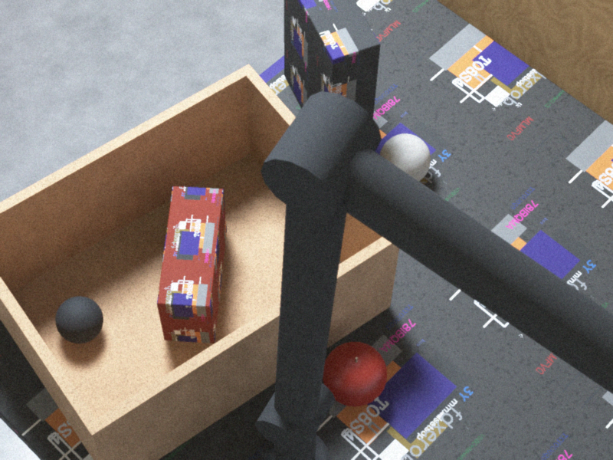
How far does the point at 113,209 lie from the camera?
1503mm

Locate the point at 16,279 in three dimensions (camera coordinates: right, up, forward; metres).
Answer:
(-0.356, -0.061, 1.484)

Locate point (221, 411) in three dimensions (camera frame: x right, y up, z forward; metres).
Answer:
(-0.098, -0.211, 1.407)

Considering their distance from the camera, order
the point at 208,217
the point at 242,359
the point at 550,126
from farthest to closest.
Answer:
the point at 550,126 > the point at 208,217 > the point at 242,359

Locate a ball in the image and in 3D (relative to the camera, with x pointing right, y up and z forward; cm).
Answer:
[408, 155], at (12.9, 9.5, 153.7)

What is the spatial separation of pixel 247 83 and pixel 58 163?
122.0 cm

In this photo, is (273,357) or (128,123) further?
(128,123)

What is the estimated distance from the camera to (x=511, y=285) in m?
0.803

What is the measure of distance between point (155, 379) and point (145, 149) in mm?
274

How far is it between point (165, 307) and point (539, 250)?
48.8 cm

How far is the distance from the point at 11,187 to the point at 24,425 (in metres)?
1.238

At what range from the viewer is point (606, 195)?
1585 mm

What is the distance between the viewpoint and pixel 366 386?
1381 mm

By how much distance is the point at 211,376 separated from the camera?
131.0 centimetres

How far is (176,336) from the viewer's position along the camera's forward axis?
1457mm

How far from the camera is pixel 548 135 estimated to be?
5.359ft

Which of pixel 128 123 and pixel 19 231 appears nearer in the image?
pixel 19 231

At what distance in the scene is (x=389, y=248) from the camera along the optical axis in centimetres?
135.7
